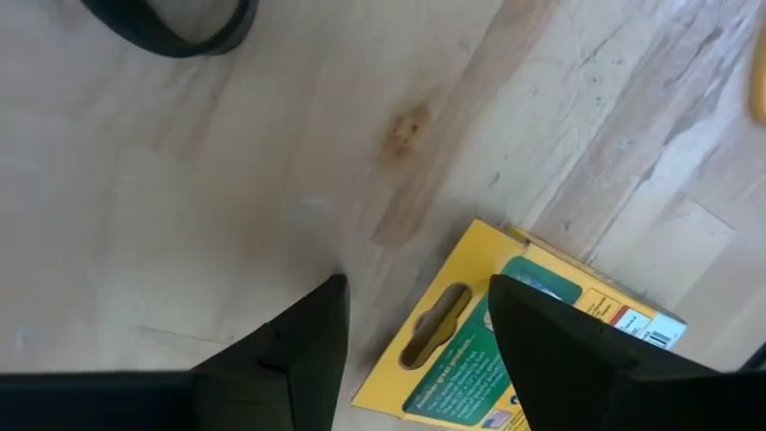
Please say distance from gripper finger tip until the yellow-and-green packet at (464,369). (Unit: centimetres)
~3.3 cm
